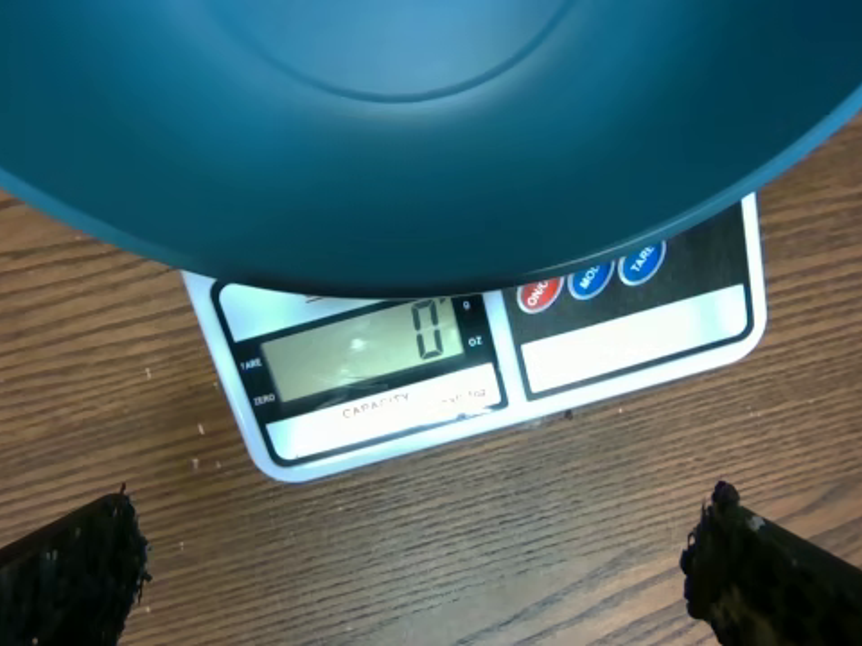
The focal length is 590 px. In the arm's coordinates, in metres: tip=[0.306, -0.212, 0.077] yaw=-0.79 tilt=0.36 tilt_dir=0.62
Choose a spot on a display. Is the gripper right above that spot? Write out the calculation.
Display: at (401, 338)
Going straight down, the gripper lands at: (411, 420)
Error right in the image ≈ -0.002 m
Error up in the image ≈ 0.023 m
Image right, in the arm's axes = (cos(yaw), sin(yaw)) = (cos(-0.79), sin(-0.79)) = (0.704, -0.710)
Image up, in the arm's axes = (-sin(yaw), cos(yaw)) = (0.710, 0.704)
Move = error right × image right + error up × image up = -0.002 × (0.704, -0.710) + 0.023 × (0.710, 0.704) = (0.015, 0.018) m
Goal = tip + move = (0.306, -0.212) + (0.015, 0.018) = (0.321, -0.194) m
Length of the move = √(0.015² + 0.018²) = 0.023 m
Lined up (within 0.02 m)? 0.023 ≥ 0.02, so no
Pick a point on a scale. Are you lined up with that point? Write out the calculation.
Scale: at (365, 379)
Going straight down, the gripper lands at: (411, 420)
Error right in the image ≈ -0.012 m
Error up in the image ≈ 0.012 m
Image right, in the arm's axes = (cos(yaw), sin(yaw)) = (cos(-0.79), sin(-0.79)) = (0.704, -0.710)
Image up, in the arm's axes = (-sin(yaw), cos(yaw)) = (0.710, 0.704)
Move = error right × image right + error up × image up = -0.012 × (0.704, -0.710) + 0.012 × (0.710, 0.704) = (0.000, 0.017) m
Goal = tip + move = (0.306, -0.212) + (0.000, 0.017) = (0.306, -0.195) m
Length of the move = √(0.000² + 0.017²) = 0.017 m
Lined up (within 0.02 m)? 0.017 < 0.02, so yes
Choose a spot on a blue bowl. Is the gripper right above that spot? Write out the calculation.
Blue bowl: at (316, 146)
Going straight down, the gripper lands at: (411, 420)
Error right in the image ≈ -0.022 m
Error up in the image ≈ 0.069 m
Image right, in the arm's axes = (cos(yaw), sin(yaw)) = (cos(-0.79), sin(-0.79)) = (0.704, -0.710)
Image up, in the arm's axes = (-sin(yaw), cos(yaw)) = (0.710, 0.704)
Move = error right × image right + error up × image up = -0.022 × (0.704, -0.710) + 0.069 × (0.710, 0.704) = (0.034, 0.064) m
Goal = tip + move = (0.306, -0.212) + (0.034, 0.064) = (0.340, -0.148) m
Length of the move = √(0.034² + 0.064²) = 0.072 m
Lined up (within 0.02 m)? 0.072 ≥ 0.02, so no
